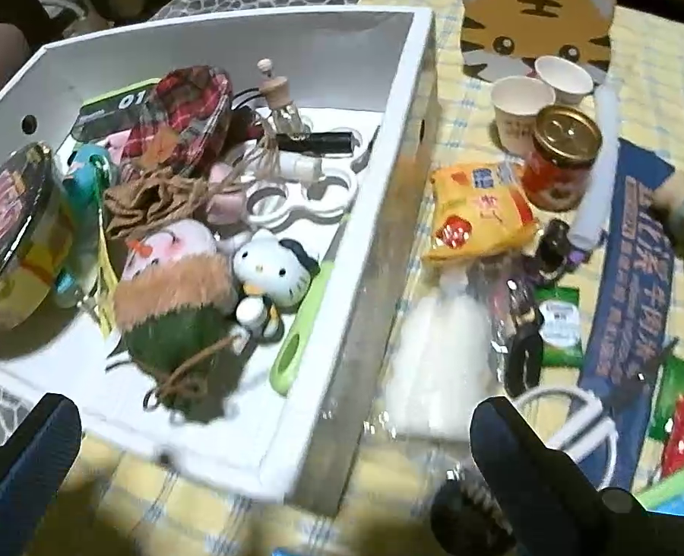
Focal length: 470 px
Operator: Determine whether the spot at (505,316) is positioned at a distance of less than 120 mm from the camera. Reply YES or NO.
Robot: NO
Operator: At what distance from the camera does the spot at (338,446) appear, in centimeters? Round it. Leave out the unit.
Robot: 19
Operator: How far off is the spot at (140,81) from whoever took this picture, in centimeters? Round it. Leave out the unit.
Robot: 39
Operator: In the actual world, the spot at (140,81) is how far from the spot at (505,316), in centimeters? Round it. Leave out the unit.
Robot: 37
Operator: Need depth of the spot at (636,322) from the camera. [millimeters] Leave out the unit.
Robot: 258
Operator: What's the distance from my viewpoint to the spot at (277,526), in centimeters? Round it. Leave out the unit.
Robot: 23
